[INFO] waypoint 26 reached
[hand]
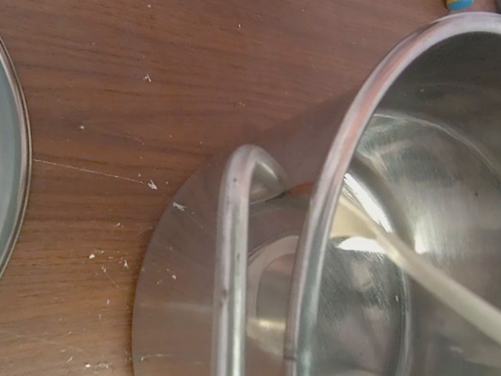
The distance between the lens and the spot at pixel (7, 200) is 8.5in.
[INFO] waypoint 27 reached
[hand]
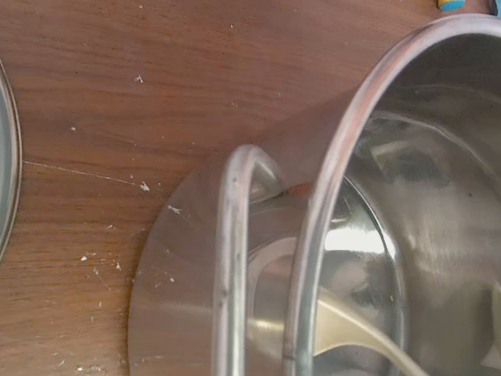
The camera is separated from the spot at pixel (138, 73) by 10.9in.
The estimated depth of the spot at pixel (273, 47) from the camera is 13.8in.
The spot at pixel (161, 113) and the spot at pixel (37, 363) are 6.3in apart.
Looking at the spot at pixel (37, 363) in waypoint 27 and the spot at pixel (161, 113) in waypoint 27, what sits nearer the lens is the spot at pixel (37, 363) in waypoint 27.
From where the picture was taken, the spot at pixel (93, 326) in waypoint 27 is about 9.5in away.
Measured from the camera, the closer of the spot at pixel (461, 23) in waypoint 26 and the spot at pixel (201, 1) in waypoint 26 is the spot at pixel (461, 23) in waypoint 26.
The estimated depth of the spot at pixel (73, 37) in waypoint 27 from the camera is 10.0in.
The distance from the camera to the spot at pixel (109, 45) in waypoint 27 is 10.5in.
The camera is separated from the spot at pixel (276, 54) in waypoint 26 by 13.5in.
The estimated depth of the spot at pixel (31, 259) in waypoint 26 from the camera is 8.9in.
